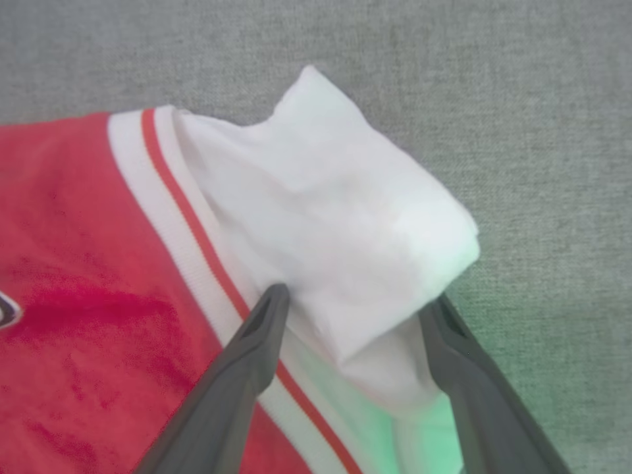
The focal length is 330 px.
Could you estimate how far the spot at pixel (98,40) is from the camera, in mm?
~125 millimetres.

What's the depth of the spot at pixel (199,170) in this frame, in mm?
~103 millimetres.

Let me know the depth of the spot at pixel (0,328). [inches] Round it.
~4 inches.

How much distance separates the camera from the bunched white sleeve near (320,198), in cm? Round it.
~9 centimetres.

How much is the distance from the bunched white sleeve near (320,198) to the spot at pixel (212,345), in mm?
~55 millimetres.

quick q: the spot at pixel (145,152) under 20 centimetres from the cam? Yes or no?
Yes.

